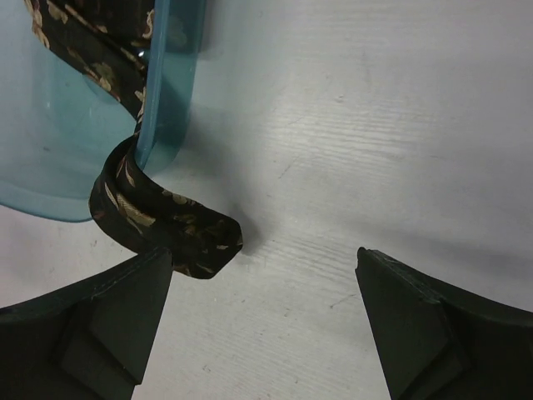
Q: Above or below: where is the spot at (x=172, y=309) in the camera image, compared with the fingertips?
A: Below
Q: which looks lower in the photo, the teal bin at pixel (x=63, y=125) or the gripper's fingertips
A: The gripper's fingertips
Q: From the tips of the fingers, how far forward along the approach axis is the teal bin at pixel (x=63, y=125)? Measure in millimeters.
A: 182 mm
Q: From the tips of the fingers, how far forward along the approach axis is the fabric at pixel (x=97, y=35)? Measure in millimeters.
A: 171 mm
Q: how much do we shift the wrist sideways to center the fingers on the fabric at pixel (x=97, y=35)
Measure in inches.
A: Left: 4.9 in
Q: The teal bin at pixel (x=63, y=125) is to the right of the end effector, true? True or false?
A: False
